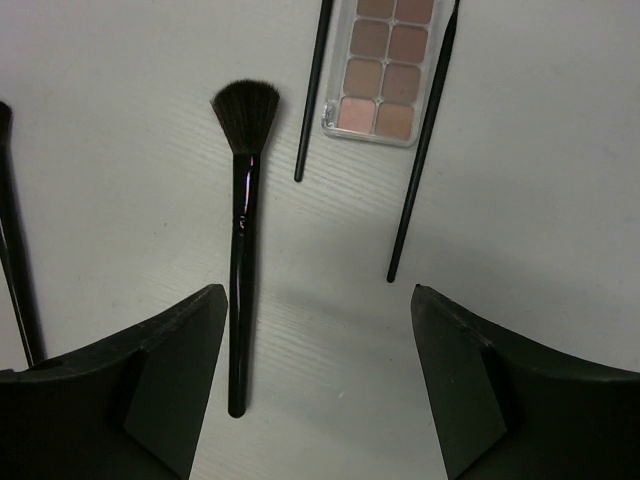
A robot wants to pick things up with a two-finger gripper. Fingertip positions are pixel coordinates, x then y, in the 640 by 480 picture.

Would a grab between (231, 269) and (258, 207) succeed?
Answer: No

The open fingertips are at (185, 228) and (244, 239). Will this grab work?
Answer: No

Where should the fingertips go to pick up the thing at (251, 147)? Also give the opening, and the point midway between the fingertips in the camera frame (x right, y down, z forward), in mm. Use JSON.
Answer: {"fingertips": [[212, 244], [277, 232]], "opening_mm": 39, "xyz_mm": [-41, 0, 227]}

